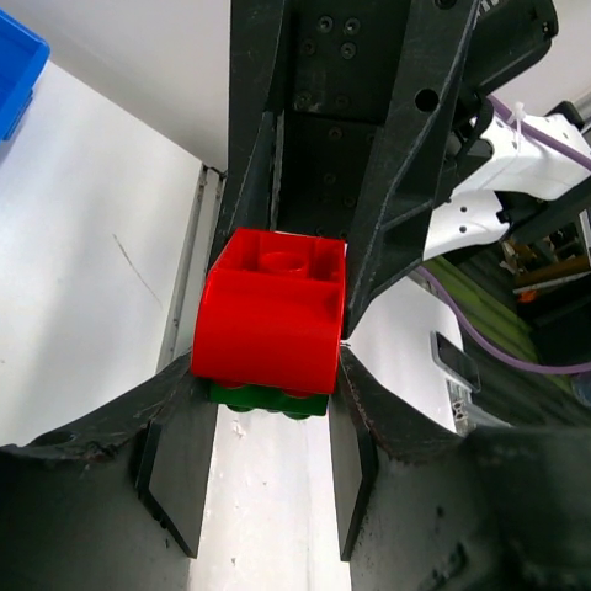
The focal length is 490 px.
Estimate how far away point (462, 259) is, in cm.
396.2
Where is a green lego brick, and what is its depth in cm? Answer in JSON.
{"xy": [244, 399], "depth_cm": 12.8}
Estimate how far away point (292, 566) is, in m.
0.501
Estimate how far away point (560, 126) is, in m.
0.423
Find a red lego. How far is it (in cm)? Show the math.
Location: (271, 310)
Edge pixels: (201, 303), (341, 320)
Size in pixels = √((341 − 201)² + (320 − 303)²) = 141 px
Actual size ≈ 3.1 cm
Depth = focal length × actual size / size in pixels = 490 × 3.1 / 141 = 10.8 cm
